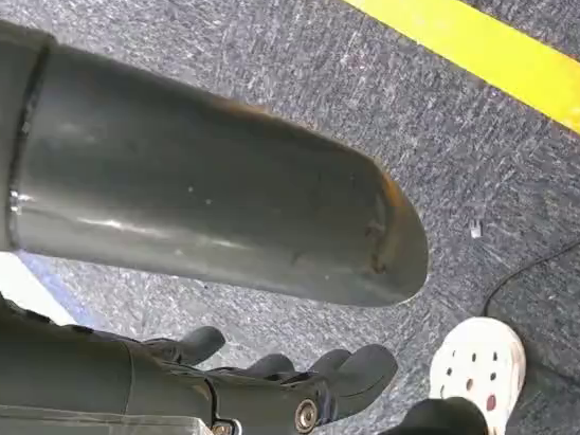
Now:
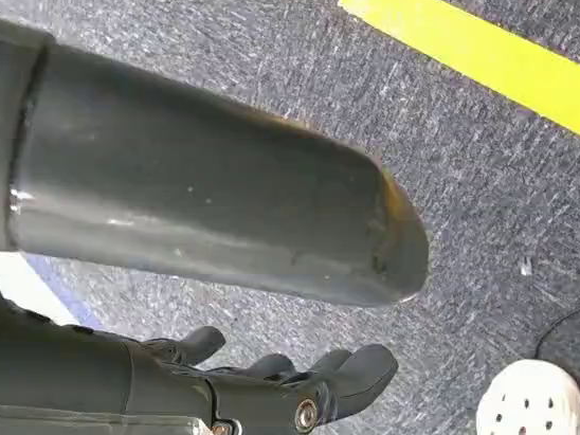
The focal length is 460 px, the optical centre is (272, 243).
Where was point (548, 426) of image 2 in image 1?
[492, 377]
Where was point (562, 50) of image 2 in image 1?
[509, 20]
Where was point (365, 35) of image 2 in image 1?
[326, 3]
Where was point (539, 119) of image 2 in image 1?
[487, 87]
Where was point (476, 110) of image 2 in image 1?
[430, 78]
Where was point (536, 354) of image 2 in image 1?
[484, 312]
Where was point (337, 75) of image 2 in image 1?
[299, 43]
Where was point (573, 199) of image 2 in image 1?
[518, 164]
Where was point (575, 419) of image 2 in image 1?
[516, 371]
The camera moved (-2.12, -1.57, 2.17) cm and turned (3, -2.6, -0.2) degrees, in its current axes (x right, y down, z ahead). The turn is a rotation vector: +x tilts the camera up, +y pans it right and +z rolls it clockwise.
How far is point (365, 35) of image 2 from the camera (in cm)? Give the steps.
In image 1: (326, 3)
Lens distortion: small
Corrected for the turn = (326, 3) rotated by (-3, 2.6, 0.2) degrees = (346, 32)
Shift in x = 346 - 365 = -19 px
Pixels from centre = 346 - 272 = 74 px
Depth = (focal length * move right - pixels from centre * move ahead) / shift = (460 * (-2.12) - 74 * 2.17) / (-19) = (-975.2 - 160.58) / (-19) = -1135.78 / (-19) = 59.8 cm
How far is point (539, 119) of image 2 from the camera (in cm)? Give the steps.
In image 1: (487, 87)
Lens distortion: small
Corrected for the turn = (487, 87) rotated by (-3, 2.6, 0.2) degrees = (510, 111)
Shift in x = 510 - 539 = -29 px
Pixels from centre = 510 - 272 = 238 px
Depth = (focal length * move right - pixels from centre * move ahead) / shift = (460 * (-2.12) - 238 * 2.17) / (-29) = (-975.2 - 516.46) / (-29) = -1491.66 / (-29) = 51.4 cm
